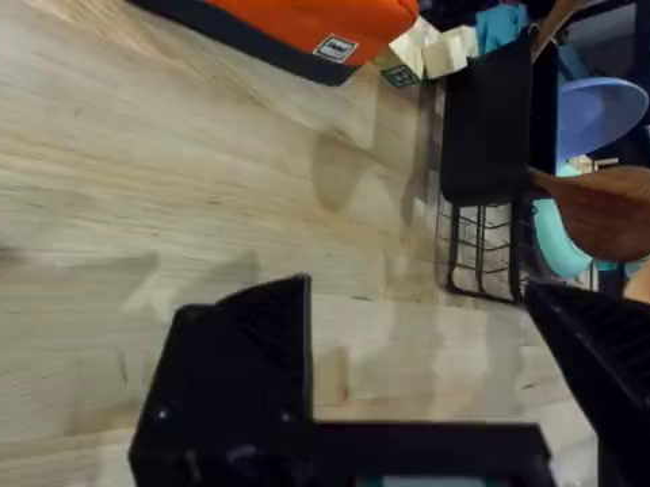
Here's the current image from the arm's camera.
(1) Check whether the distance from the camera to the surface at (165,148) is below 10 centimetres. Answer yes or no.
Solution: no
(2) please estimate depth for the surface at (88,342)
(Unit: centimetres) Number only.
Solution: 27.6
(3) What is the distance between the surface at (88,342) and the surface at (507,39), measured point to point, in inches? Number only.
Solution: 17.8
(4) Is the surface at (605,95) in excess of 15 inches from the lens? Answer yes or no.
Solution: yes
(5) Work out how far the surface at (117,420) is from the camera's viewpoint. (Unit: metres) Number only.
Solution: 0.286
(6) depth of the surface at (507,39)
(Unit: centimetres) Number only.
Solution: 48.6
